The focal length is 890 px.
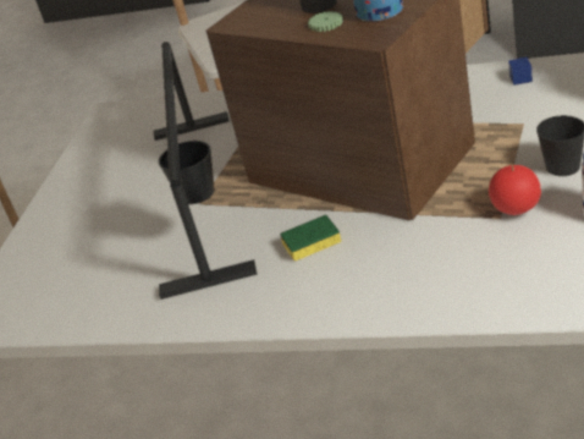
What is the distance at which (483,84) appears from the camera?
1.759 meters

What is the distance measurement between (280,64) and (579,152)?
0.505 meters

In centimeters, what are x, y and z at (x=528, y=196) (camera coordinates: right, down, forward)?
(36.2, -3.6, 137.3)

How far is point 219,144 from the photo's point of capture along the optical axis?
1.785 meters

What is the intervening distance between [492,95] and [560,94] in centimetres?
12.5

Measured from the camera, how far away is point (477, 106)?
1699 mm

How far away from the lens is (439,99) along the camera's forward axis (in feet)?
4.754

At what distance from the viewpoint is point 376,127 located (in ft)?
4.512

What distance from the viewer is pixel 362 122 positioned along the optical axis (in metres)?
1.387

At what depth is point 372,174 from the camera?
144.5cm

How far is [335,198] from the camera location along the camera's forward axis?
1.534 metres

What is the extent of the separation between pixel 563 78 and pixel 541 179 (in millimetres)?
329

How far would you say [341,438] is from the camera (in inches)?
78.14

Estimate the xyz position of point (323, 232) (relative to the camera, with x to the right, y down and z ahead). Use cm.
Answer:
(5.0, 2.1, 144.7)

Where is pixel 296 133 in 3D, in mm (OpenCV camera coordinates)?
(7, -143, 1490)
